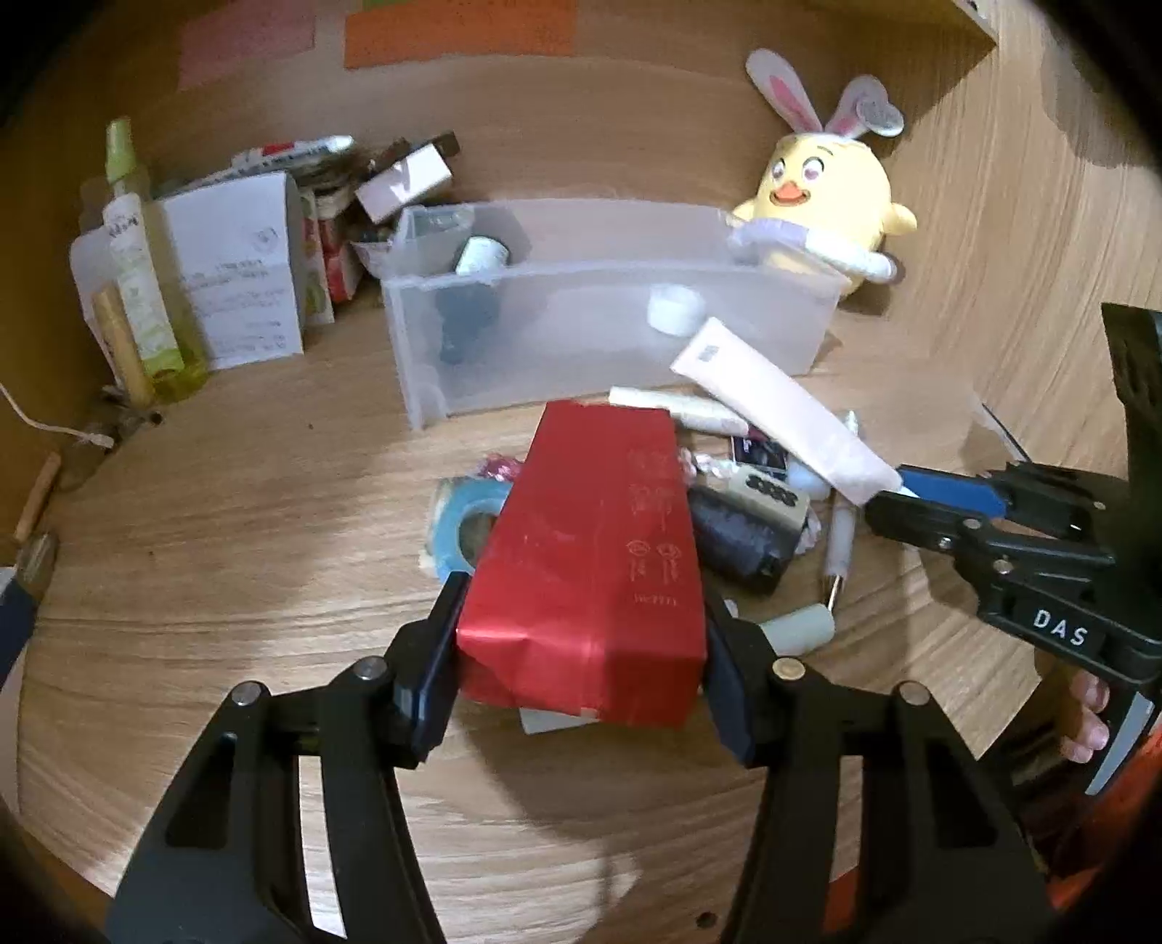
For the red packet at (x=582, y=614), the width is 0.05 m.
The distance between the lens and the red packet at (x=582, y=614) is 0.09 m.
